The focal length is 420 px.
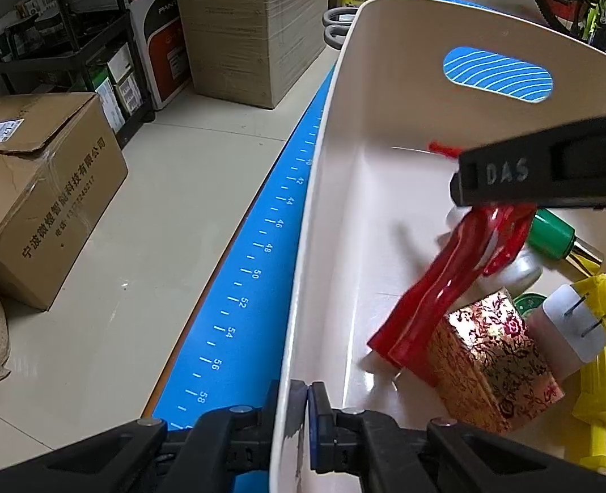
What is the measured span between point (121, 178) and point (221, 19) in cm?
43.9

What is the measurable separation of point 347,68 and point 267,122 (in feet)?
2.88

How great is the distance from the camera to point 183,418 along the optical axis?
7.73 inches

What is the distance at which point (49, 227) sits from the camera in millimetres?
690

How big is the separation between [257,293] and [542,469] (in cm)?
19.2

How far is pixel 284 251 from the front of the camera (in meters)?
0.25

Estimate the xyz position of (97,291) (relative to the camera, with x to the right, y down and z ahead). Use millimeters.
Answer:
(-406, 82, 761)

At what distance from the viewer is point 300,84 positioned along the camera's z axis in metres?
1.12

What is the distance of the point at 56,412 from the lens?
623mm

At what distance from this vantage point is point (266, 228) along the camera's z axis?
0.26 metres

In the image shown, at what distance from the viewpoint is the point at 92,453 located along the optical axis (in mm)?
67

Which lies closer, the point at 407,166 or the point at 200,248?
the point at 407,166

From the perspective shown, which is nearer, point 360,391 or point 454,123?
point 360,391

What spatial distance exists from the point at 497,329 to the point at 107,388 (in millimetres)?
683

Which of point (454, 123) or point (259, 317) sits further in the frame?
point (454, 123)

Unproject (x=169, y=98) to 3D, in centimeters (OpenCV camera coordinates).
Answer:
(-36.5, -41.4, 108.2)

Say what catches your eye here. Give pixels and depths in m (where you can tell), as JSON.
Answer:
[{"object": "beige bin", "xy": [344, 106]}, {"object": "floral gift box", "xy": [491, 362], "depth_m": 0.163}]

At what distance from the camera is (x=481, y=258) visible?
182mm
